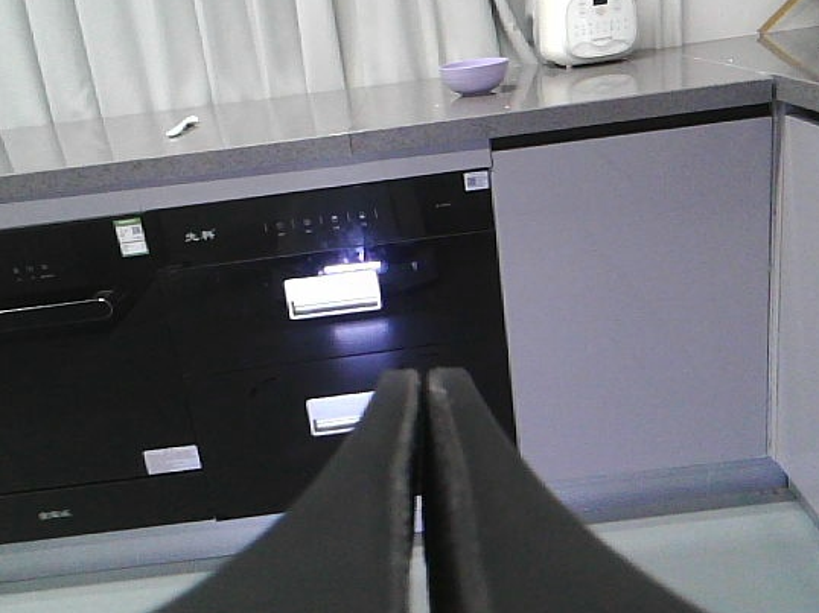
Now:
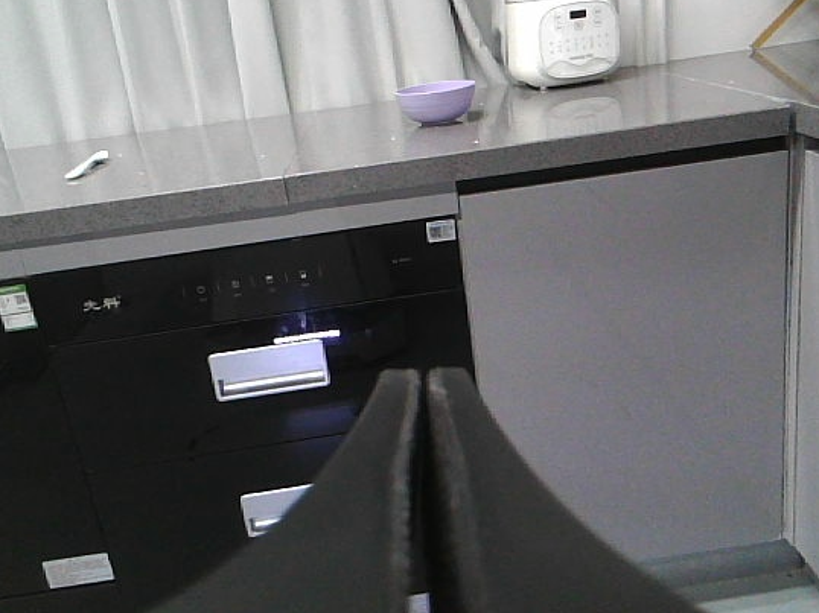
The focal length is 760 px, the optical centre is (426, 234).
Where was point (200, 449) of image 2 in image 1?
[274, 360]
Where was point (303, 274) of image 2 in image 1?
[362, 215]
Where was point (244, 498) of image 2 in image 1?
[309, 402]
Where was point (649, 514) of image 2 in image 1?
[650, 430]
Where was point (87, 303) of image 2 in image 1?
[188, 235]
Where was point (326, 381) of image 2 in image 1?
[379, 305]
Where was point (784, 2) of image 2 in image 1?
out of view
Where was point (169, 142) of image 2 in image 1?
[245, 111]
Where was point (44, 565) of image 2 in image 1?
[145, 454]
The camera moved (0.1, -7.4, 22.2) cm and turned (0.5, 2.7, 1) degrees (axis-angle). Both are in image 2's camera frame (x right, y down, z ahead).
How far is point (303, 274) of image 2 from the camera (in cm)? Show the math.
Match in image 1: (362, 215)
Lens distortion: small
Corrected for the turn = (362, 215) rotated by (-0.5, -2.7, -1) degrees = (326, 223)
Disparity in y = 223 - 274 = -51 px
Pixels from centre = 223 - 234 = -11 px
Depth = (focal length * move down - pixels from centre * move ahead) / disparity = (760 * (-7.4) - (-11) * 22.2) / (-51) = (-5624 - (-244.2)) / (-51) = -5379.8 / (-51) = 105.5 cm
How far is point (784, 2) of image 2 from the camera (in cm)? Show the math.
Match in image 1: out of view, so can't triangulate
Depth by eye ~ 162.1 cm
